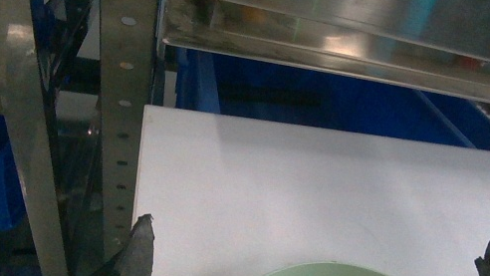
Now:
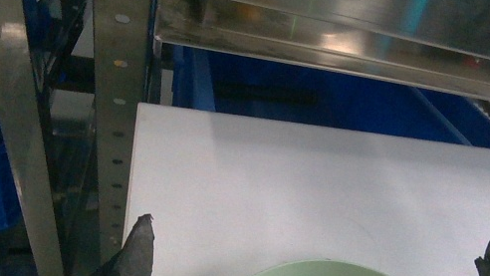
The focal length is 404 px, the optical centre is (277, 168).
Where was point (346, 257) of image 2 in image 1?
[350, 259]
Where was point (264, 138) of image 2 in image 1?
[269, 140]
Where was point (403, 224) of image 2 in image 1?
[407, 226]
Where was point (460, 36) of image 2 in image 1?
[465, 39]
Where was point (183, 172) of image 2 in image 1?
[189, 174]
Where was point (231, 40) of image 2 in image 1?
[237, 43]
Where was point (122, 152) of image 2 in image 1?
[127, 154]
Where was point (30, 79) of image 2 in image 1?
[36, 80]
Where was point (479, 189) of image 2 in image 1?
[483, 192]
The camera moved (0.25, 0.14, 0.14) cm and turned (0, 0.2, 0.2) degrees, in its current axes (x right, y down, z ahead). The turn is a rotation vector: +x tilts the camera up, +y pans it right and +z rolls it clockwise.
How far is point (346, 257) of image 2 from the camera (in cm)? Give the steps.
Match in image 1: (350, 259)
Lens distortion: small
Without the rotation = (350, 259) rotated by (0, -0.2, -0.2) degrees = (349, 259)
Disparity in x = 349 − 346 = 3 px, too small to triangulate
Depth ≈ 27.4 cm
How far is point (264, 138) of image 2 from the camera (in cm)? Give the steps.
Match in image 1: (269, 140)
Lens distortion: small
Without the rotation = (269, 140) rotated by (0, -0.2, -0.2) degrees = (267, 140)
Disparity in x = 267 − 264 = 3 px, too small to triangulate
Depth ≈ 33.0 cm
